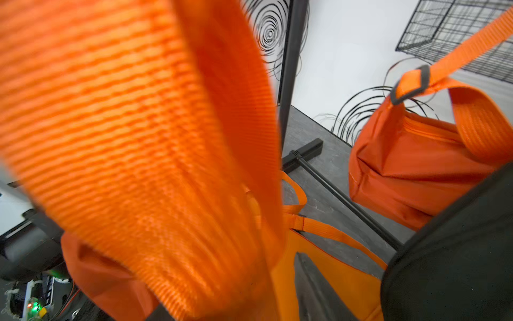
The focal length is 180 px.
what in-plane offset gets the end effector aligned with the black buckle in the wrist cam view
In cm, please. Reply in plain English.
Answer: Getting the TCP in line with the black buckle takes 13.6 cm right and 5.9 cm up.
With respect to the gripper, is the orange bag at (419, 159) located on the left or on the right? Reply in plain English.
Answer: To line up with the orange bag at (419, 159), the gripper must shift right.
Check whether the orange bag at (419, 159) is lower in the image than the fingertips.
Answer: No.
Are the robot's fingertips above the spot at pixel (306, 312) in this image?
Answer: Yes.
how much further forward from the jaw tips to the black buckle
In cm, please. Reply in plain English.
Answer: Ignoring sideways offset, the black buckle is ahead of the fingertips along the approach axis by 11.3 cm.
